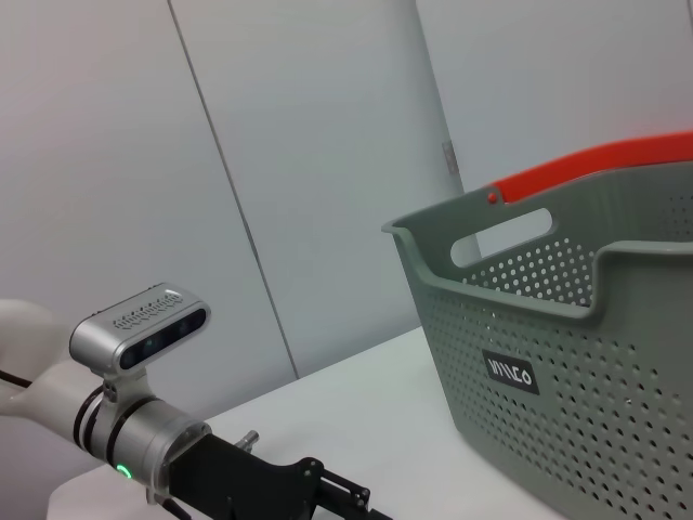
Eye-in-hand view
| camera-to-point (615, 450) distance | 35 cm |
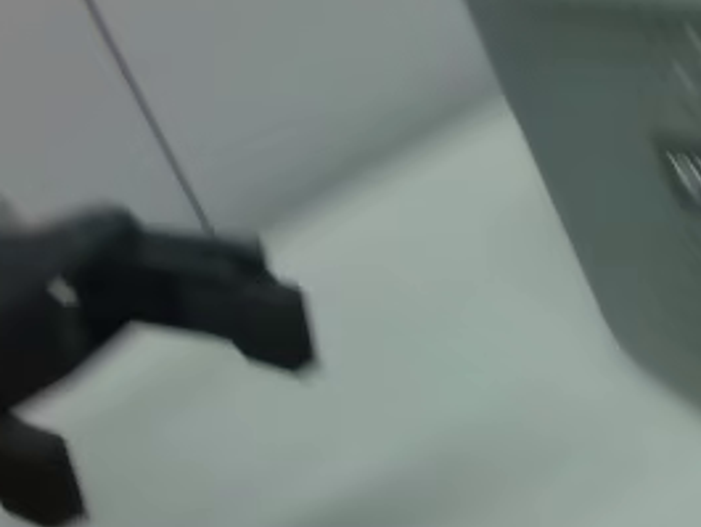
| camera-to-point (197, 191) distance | 89 cm |
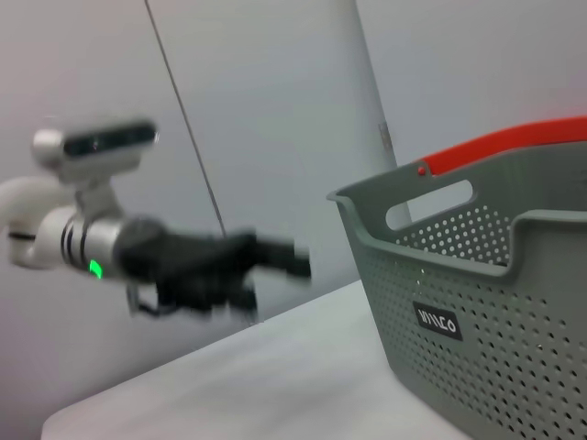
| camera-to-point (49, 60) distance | 75 cm |
